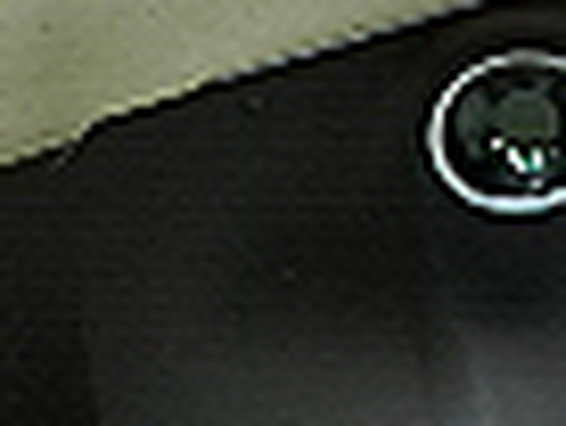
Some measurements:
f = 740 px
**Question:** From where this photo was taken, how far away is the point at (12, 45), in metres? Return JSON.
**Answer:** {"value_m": 0.639}

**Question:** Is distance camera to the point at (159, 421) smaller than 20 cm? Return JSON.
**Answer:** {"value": false}

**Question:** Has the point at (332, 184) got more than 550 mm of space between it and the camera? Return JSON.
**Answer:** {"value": false}

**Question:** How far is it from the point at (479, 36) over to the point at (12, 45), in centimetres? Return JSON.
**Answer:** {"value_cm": 48.9}

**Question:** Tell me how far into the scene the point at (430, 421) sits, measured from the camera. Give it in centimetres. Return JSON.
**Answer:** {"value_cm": 25.9}

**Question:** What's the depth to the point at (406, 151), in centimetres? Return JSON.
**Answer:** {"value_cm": 27.2}

